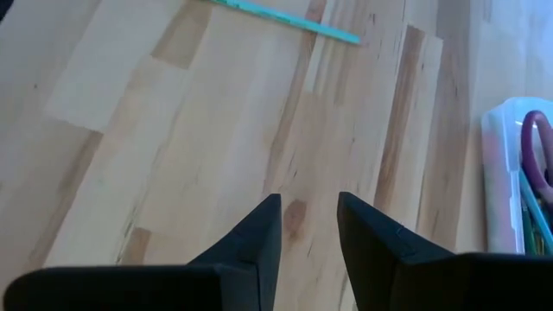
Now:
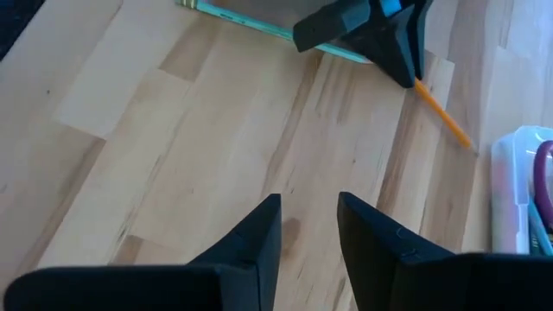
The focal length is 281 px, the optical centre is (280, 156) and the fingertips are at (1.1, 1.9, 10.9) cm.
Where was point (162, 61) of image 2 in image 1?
[153, 48]
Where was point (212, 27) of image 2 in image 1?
[204, 11]
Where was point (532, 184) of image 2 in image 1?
[521, 153]
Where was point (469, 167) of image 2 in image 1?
[462, 139]
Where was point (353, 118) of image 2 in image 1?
[349, 98]
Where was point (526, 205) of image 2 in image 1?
[517, 171]
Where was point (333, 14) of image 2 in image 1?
out of view
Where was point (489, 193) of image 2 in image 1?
[481, 164]
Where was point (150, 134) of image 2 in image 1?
[148, 124]
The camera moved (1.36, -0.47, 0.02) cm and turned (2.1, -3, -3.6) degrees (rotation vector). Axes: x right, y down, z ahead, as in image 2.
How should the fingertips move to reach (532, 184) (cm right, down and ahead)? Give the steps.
In image 1: (521, 153)
Lens distortion: small
Corrected for the turn = (521, 153) rotated by (-2.1, 3, 3.6) degrees = (547, 180)
Parallax in x = 547 - 532 = 15 px
Pixels from centre = 547 - 280 = 267 px
Depth = (focal length * move right - pixels from centre * move ahead) / parallax = (281 * 1.36 - 267 * 0.02) / 15 = (382.16 - 5.34) / 15 = 376.82 / 15 = 25.1 cm
Right of the camera: about 22.8 cm
Down from the camera: about 2.5 cm
From the fingertips = (right, down, depth) - fingertips = (22.8, 2.5, 25.1) - (1.1, 1.9, 10.9) = (21.7, 0.6, 14.2) cm
Is that point where the fingertips would close? no
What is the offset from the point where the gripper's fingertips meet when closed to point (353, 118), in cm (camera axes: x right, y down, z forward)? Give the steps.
In image 1: (349, 98)
Lens distortion: small
Corrected for the turn = (349, 98) rotated by (-2.1, 3, 3.6) degrees = (368, 113)
Parallax in x = 368 - 353 = 15 px
Pixels from centre = 368 - 280 = 88 px
Depth = (focal length * move right - pixels from centre * move ahead) / parallax = (281 * 1.36 - 88 * 0.02) / 15 = (382.16 - 1.76) / 15 = 380.4 / 15 = 25.4 cm
Right of the camera = (x - centre x) * depth / focal length = (353 - 280) * 25.4 / 281 = 6.6 cm
Down from the camera = (y - centre y) * depth / focal length = (118 - 156) * 25.4 / 281 = -3.4 cm
From the fingertips = (right, down, depth) - fingertips = (6.6, -3.4, 25.4) - (1.1, 1.9, 10.9) = (5.5, -5.3, 14.5) cm
Is that point where the fingertips would close? no
